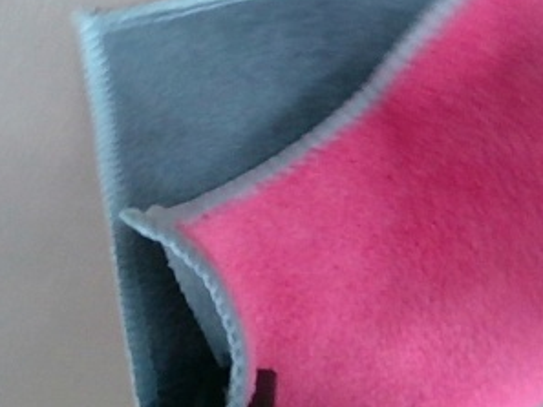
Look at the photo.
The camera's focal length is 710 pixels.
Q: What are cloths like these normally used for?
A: They are normally used for wiping and cleaning surfaces.
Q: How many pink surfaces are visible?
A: Just one.
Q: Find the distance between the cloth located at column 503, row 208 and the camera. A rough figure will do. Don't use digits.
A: Nineteen centimetres.
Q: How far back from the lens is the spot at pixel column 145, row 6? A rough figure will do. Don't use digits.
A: Twenty centimetres.
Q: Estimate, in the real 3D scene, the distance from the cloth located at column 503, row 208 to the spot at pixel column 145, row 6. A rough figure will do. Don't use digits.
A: Twelve centimetres.
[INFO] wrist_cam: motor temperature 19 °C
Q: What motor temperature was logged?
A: The logged motor temperature was 19 °C.
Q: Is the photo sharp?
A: No, it is rather soft and blurry.
